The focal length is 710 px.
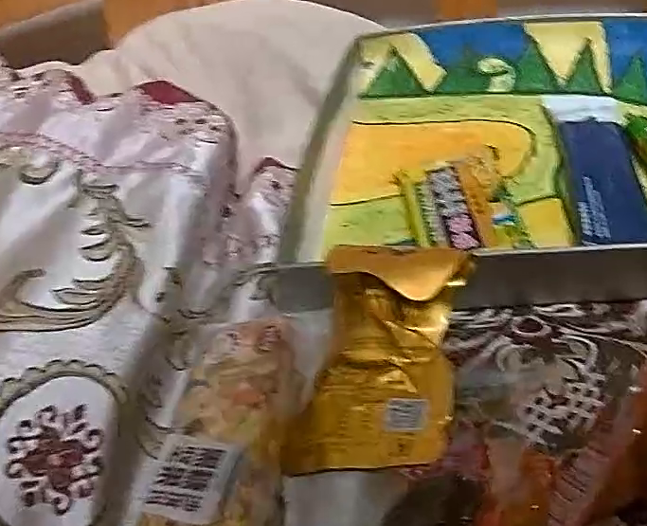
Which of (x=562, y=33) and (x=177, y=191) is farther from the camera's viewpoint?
(x=562, y=33)

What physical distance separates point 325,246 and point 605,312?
148 millimetres

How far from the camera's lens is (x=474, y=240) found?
1.072 feet

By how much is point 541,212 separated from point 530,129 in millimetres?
86

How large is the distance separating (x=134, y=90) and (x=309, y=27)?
0.145 m

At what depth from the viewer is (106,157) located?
39.5 centimetres

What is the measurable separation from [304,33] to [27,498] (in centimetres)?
38.9

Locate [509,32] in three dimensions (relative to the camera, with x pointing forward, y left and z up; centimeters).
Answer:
(47.0, -12.4, 16.7)

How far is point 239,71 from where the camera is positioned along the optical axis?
1.600 feet

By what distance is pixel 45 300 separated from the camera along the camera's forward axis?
0.278 metres

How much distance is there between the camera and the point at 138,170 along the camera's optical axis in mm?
382

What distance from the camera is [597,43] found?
1.485ft

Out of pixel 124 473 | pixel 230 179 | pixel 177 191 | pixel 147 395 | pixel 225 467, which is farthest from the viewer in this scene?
pixel 230 179

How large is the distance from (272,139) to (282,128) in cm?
1.4

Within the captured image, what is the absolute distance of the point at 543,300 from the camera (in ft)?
0.984

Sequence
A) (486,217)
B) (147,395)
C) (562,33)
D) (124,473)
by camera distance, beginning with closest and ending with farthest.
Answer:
(124,473), (147,395), (486,217), (562,33)

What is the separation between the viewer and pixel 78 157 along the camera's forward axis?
39.2 centimetres

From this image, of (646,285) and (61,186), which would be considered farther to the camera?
(61,186)

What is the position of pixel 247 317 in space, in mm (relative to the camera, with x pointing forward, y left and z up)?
(332, 36, -25)

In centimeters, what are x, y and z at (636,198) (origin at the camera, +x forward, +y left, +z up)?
(33.0, -15.5, 3.6)

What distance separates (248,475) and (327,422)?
44 millimetres

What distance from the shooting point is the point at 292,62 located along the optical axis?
495mm

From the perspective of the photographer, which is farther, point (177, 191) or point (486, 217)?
point (177, 191)
